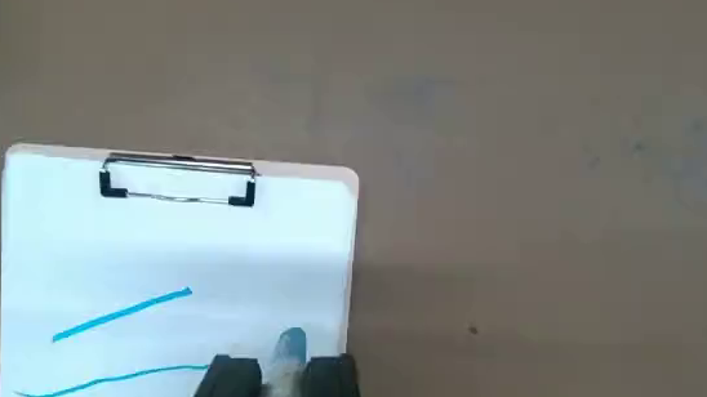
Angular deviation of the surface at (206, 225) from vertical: 90 deg
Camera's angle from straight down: 6 deg
